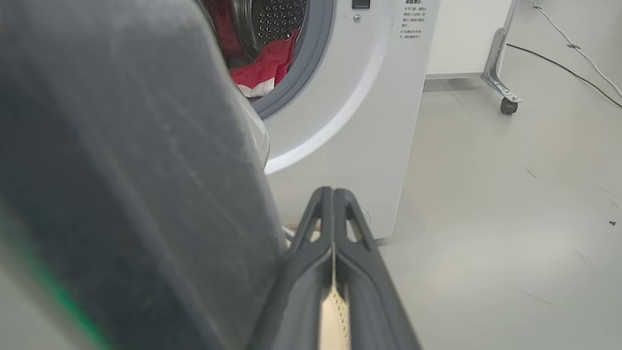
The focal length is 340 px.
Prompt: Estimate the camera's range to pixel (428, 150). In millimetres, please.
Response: I'd estimate 946 mm.

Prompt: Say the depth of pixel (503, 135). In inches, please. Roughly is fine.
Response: It's roughly 40 in from the lens.

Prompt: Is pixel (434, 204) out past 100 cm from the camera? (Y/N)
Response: N

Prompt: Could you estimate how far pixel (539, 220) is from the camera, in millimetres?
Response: Pixel (539, 220) sits about 739 mm away.

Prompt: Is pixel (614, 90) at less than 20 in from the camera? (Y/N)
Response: N

